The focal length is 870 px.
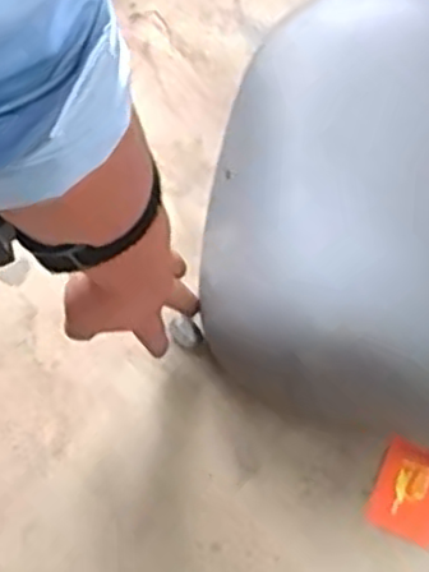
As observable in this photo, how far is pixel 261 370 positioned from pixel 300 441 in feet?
0.197

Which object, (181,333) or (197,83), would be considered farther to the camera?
(197,83)

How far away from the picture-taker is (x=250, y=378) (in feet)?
2.233

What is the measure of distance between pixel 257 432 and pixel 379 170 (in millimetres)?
219

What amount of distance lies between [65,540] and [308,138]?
351 mm

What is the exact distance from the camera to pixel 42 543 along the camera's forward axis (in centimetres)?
64.9

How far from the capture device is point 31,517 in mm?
657

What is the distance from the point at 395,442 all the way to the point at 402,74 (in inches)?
11.15

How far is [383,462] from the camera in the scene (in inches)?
25.59

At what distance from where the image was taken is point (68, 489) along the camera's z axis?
66.3 cm

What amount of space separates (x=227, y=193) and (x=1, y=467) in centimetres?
27.4

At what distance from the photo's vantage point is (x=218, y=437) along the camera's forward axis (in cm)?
67.4

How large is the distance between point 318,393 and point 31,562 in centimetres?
24.3

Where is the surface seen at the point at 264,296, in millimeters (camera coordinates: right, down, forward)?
(39, 8, 675)

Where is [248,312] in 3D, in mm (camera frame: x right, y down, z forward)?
(26, 20, 679)

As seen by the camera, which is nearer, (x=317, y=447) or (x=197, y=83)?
(x=317, y=447)

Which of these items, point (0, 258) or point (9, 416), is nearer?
point (0, 258)

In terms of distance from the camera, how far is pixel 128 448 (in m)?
0.676

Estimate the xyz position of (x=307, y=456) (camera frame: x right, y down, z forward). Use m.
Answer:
(0.069, 0.127, 0.661)

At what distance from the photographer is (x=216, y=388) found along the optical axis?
27.06 inches

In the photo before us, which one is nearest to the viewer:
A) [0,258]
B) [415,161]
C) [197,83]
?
[0,258]

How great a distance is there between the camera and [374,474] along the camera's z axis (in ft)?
2.131

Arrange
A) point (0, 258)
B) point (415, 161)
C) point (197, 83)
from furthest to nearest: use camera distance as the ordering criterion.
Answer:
point (197, 83), point (415, 161), point (0, 258)
